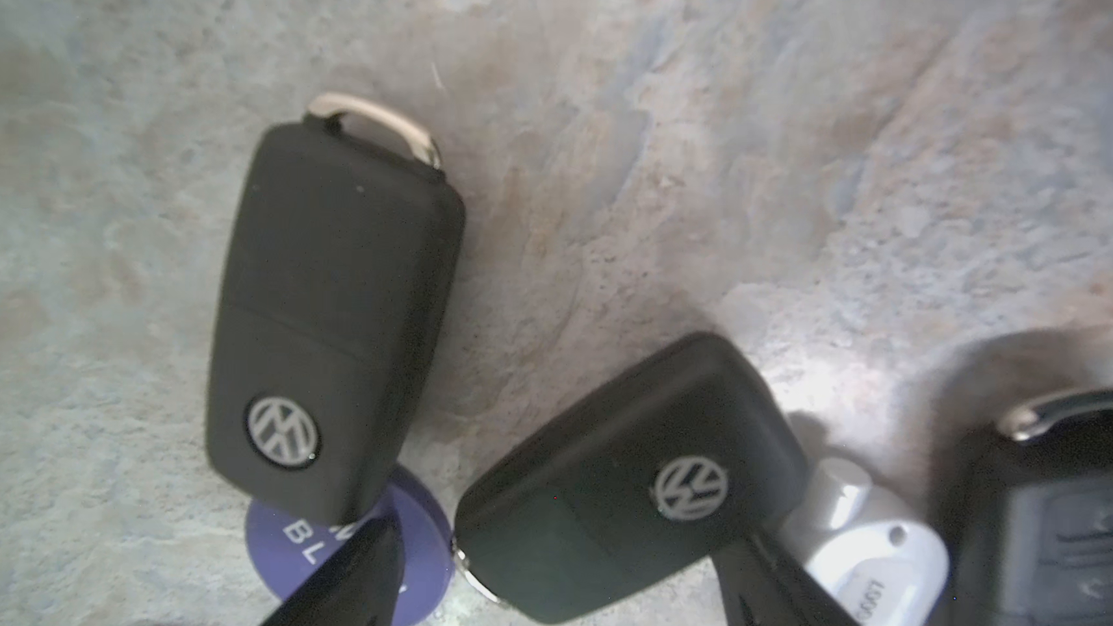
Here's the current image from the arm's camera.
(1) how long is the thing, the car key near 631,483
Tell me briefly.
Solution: Measured along its longest side, the car key near 631,483 is about 62 millimetres.
